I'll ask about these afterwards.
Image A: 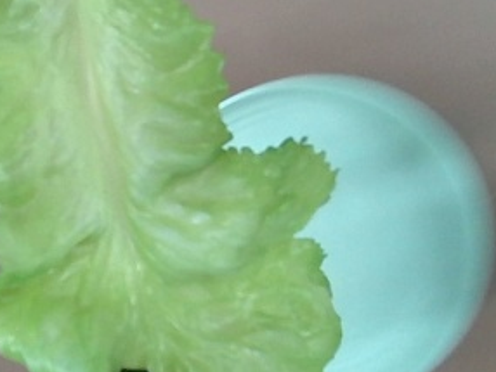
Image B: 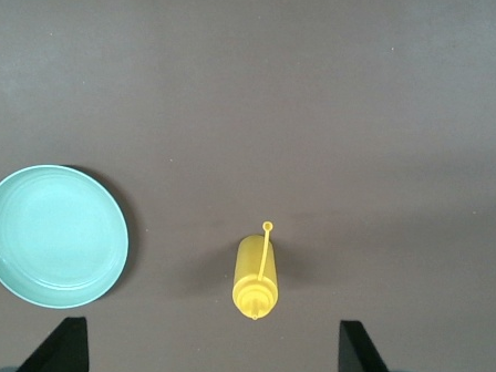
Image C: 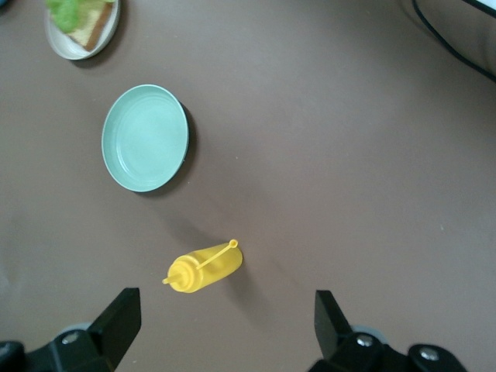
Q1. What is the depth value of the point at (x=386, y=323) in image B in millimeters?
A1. 608

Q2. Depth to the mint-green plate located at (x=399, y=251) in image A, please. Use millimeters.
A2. 412

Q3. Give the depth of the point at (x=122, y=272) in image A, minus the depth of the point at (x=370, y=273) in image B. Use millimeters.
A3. -444

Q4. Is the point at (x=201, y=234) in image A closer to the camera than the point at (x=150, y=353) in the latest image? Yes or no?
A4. Yes

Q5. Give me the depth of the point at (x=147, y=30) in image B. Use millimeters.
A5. 532

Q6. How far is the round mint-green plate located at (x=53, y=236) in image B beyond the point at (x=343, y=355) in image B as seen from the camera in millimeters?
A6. 440

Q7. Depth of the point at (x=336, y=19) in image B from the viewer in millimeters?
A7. 526

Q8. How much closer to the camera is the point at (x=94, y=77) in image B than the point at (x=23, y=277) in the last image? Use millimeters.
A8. 159

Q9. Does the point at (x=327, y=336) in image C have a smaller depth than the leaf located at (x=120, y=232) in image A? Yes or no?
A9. Yes

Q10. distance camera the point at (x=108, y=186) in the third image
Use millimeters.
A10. 613

